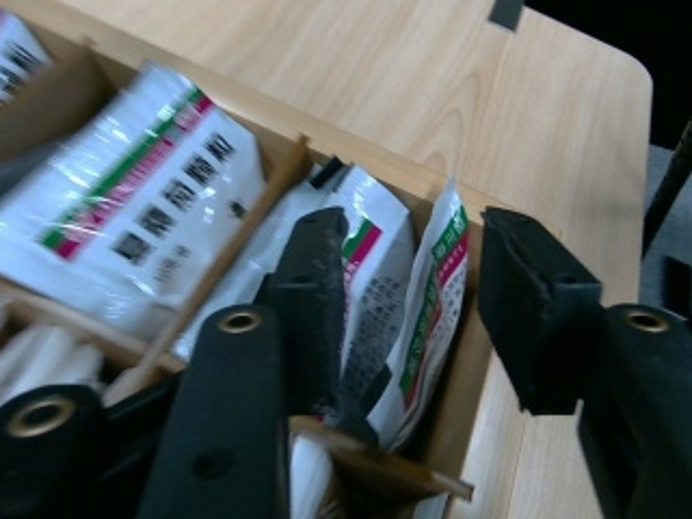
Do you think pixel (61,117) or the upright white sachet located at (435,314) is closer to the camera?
the upright white sachet located at (435,314)

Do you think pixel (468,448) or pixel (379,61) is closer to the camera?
pixel (468,448)

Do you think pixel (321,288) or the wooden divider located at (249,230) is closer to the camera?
pixel (321,288)

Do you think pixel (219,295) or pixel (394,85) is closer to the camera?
pixel (219,295)

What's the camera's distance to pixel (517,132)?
10.4 inches

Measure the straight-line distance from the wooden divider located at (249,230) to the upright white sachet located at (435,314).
2.1 inches

